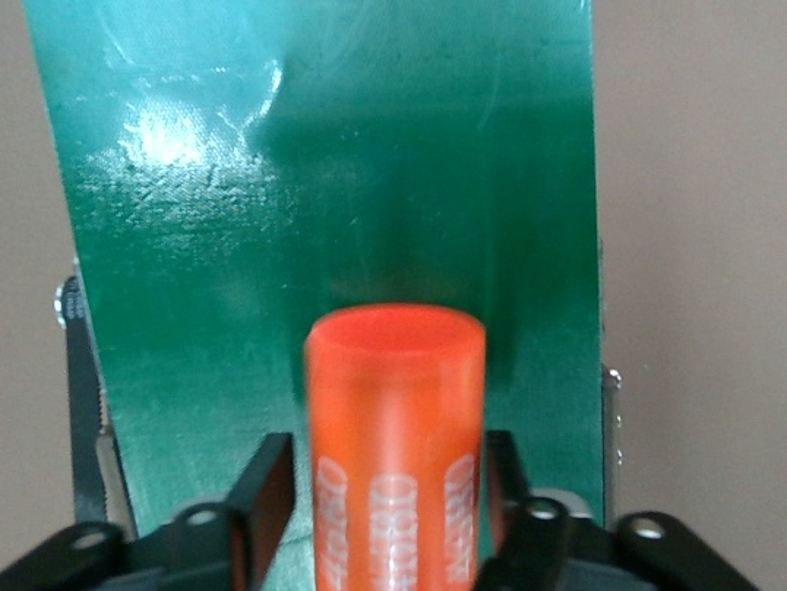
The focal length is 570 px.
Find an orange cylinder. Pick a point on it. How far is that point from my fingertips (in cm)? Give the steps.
Where the fingertips would meet: at (390, 460), depth ≈ 16.4 cm
Orange cylinder: at (394, 367), depth ≈ 12.3 cm
Forward = object depth - fingertip depth = 12.3 - 16.4 = -4.1 cm
Right of the fingertips ≈ 0.3 cm
Down from the fingertips ≈ -3.6 cm
Straight-line distance = √(forward² + right² + down²) = √((-4.1)² + 0.3² + (-3.6)²) = 5.5 cm
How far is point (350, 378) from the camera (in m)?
0.125
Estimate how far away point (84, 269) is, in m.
0.160
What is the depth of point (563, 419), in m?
0.176
